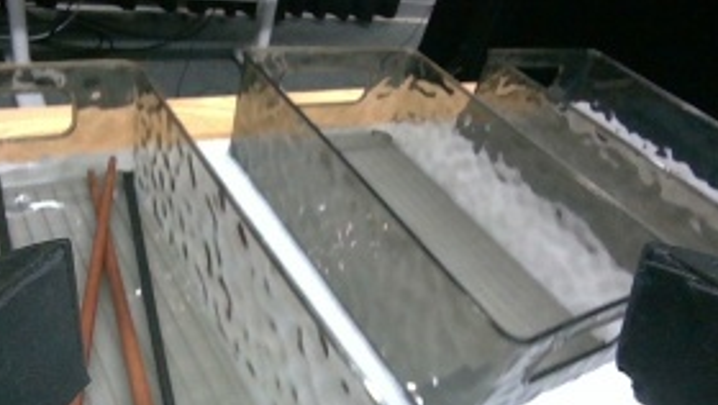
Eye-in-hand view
Prompt: Give the depth of the surface at 201,83 relative to the camera. Give it in meters.
Response: 1.777

Prompt: Estimate the distance that separates the surface at 201,83 and the surface at 265,57. Give it in meters.
Response: 1.496

Prompt: Camera-wise, the surface at 342,360 or the surface at 575,75, which is closer?
Response: surface at 342,360

Prompt: I wonder if the surface at 603,26 is further away from the camera than the surface at 252,34. (Y/N)
Response: N

Prompt: How far away from the viewer does the surface at 265,57 sit? Give it in meters.
Response: 0.378

Prompt: Based on this photo, what's the distance between the surface at 537,242 and the surface at 603,26? Give it in meters.
Response: 1.107

Prompt: What's the depth of the surface at 537,242 in this frame? Give it in meters.
Response: 0.386

Prompt: how far apart the surface at 342,360 and the surface at 575,75
Give it in meters.
Response: 0.495

